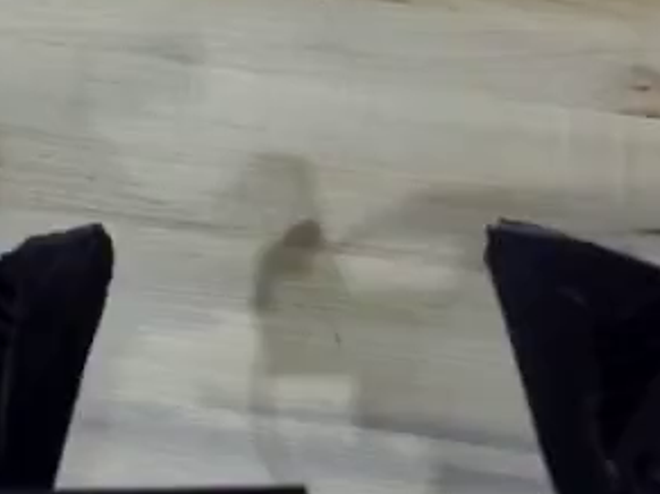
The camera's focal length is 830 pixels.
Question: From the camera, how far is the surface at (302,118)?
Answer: Approximately 439 millimeters

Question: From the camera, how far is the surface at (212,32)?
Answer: Approximately 439 millimeters

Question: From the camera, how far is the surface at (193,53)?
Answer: Approximately 439 millimeters

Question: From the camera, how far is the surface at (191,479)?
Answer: Approximately 441 millimeters

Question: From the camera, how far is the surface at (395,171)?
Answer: Approximately 438 millimeters

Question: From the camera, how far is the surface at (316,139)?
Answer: Approximately 439 millimeters

